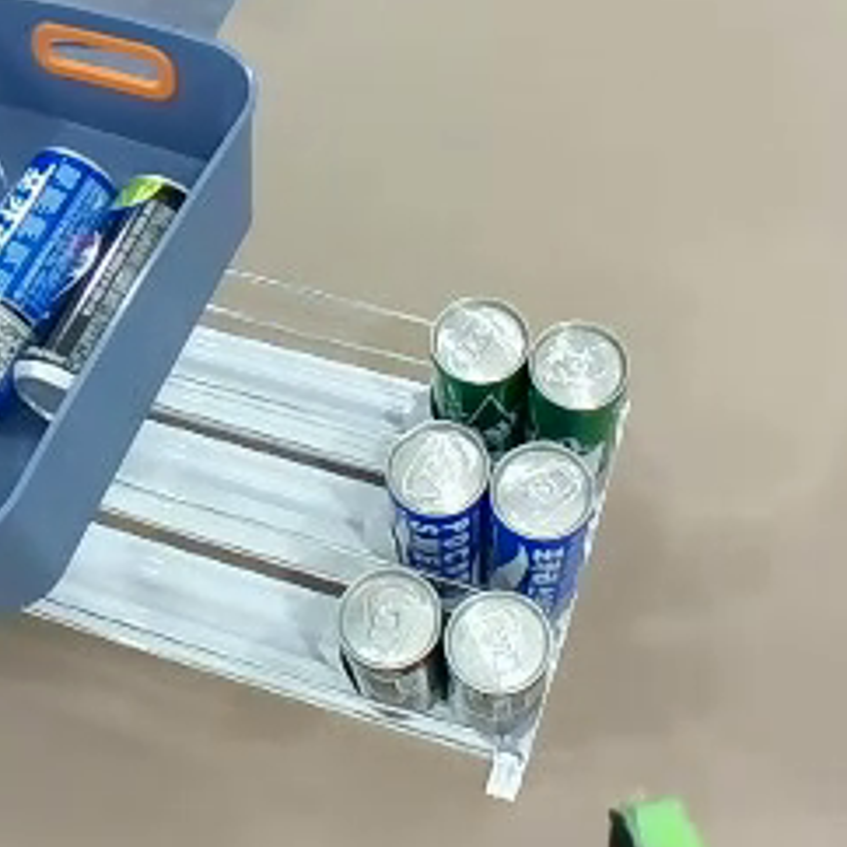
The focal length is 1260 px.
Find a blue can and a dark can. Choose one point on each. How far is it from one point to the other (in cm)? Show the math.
Blue can: at (33, 253), depth: about 56.1 cm
Dark can: at (141, 218), depth: about 58.4 cm
Gap across the image: about 5.1 cm
Depth gap = 58.4 - 56.1 = 2.3 cm
Distance = sqrt(gap across the image^2 + depth gap^2) = sqrt(5.1^2 + 2.3^2) = 5.6 cm
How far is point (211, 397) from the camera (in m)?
0.806
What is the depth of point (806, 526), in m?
0.722
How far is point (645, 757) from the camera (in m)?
0.678
